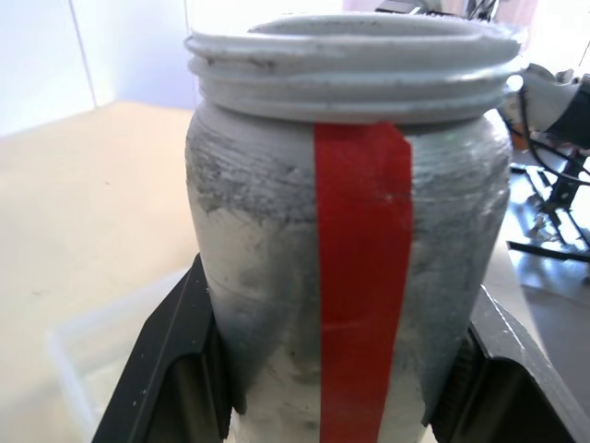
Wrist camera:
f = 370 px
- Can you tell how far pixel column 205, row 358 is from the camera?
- 5.9 centimeters.
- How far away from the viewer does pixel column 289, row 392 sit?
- 6.2 centimeters.
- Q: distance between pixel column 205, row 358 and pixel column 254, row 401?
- 1.5 centimeters.
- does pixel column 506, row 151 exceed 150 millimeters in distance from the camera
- No.
